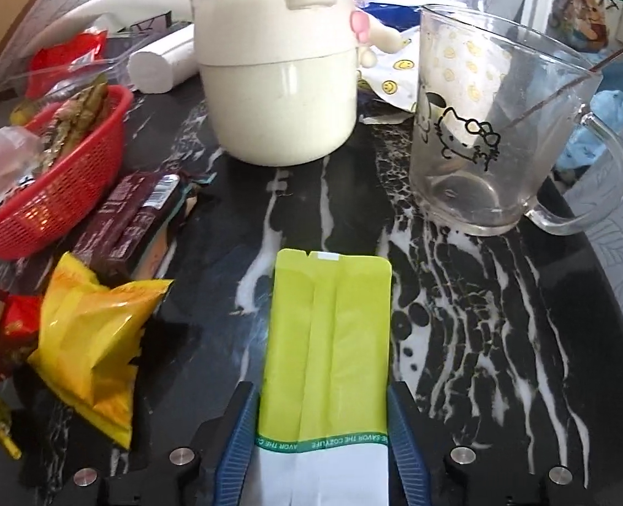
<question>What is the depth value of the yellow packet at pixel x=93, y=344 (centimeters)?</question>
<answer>10.7 centimetres.</answer>
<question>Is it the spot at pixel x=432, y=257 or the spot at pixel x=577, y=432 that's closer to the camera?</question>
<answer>The spot at pixel x=577, y=432.</answer>
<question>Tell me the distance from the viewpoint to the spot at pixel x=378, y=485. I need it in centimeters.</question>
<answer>8.9 centimetres.</answer>
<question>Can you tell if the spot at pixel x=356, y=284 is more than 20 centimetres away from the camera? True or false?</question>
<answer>False.</answer>
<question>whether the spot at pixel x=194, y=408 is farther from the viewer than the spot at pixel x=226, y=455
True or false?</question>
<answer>True.</answer>
